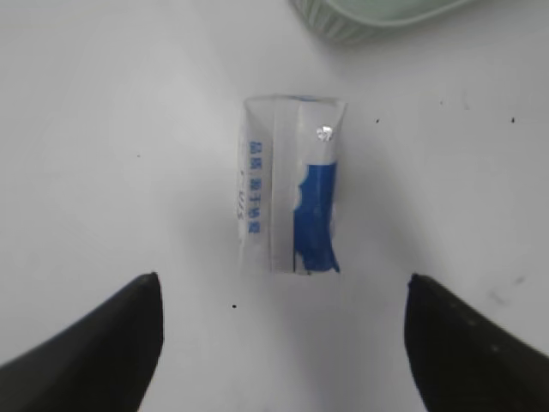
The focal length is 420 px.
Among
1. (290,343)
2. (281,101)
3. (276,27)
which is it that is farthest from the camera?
(290,343)

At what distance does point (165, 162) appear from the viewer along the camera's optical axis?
0.821 feet

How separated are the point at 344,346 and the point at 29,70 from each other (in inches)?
9.86

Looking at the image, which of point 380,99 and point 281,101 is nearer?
point 281,101

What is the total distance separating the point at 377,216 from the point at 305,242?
12.3cm

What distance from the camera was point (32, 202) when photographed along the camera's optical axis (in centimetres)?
24.9

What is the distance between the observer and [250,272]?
0.263m

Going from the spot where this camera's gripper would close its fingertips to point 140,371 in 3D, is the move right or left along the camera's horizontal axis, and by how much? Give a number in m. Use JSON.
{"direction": "left", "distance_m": 0.036}

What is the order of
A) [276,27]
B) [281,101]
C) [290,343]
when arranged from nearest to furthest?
[281,101], [276,27], [290,343]

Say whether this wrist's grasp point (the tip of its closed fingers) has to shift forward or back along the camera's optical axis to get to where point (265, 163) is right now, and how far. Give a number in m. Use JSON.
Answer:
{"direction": "forward", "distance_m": 0.028}

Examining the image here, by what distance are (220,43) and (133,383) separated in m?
0.194

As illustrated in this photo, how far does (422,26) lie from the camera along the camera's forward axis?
0.248m

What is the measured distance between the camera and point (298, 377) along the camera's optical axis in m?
0.274

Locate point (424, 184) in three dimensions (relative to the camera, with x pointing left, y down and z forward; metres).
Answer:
(-0.091, -0.006, 0.261)

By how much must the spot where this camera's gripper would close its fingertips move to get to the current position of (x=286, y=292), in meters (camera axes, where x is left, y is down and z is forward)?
(-0.003, 0.029, 0.146)

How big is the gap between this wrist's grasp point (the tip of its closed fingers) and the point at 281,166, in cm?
5.0

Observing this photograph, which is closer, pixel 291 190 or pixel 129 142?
pixel 291 190

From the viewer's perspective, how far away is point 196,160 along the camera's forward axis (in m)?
0.251

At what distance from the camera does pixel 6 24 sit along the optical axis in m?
0.236

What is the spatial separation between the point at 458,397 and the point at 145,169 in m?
0.207

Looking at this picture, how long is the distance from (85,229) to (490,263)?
0.827 feet

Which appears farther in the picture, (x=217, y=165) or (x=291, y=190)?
(x=217, y=165)

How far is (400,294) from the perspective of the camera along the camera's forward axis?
270mm

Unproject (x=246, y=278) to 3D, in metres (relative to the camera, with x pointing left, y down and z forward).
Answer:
(0.019, 0.053, 0.263)

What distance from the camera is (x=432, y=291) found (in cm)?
10.5

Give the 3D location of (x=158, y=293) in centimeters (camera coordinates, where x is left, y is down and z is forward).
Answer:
(3.3, 2.8, 11.8)

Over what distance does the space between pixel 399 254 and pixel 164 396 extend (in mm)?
174
